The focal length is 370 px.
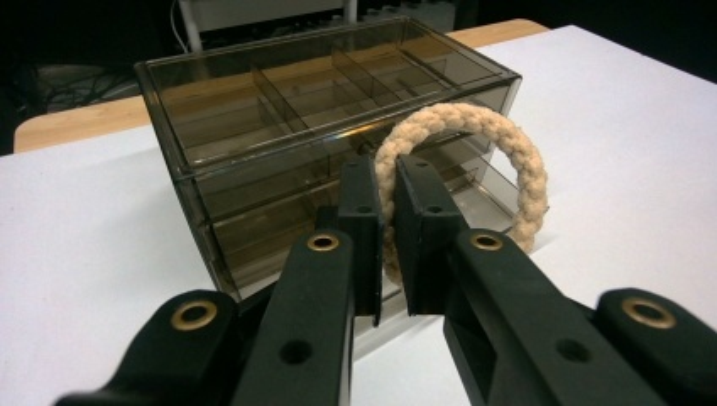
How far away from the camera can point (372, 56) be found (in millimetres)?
332

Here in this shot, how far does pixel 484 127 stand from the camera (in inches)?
4.11

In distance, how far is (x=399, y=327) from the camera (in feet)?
0.778

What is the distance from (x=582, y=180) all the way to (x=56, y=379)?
16.76 inches

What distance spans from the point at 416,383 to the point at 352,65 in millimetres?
240

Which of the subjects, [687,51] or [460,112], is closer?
[460,112]

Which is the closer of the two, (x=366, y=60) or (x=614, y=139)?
(x=366, y=60)

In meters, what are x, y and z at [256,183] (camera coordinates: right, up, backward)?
(-0.055, 0.011, -0.197)

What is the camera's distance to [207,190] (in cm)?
18.2

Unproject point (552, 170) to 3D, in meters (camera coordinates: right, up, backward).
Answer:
(0.189, 0.033, -0.357)

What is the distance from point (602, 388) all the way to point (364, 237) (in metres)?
0.050

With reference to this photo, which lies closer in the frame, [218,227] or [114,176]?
[218,227]

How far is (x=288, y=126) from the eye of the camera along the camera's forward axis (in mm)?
256

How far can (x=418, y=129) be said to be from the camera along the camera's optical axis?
10.6cm

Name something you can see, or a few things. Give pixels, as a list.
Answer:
- drawer box [279,127]
- rope ring [472,159]

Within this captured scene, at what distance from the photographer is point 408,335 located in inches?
9.18

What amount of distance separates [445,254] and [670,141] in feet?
1.501

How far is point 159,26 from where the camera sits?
154.7 centimetres
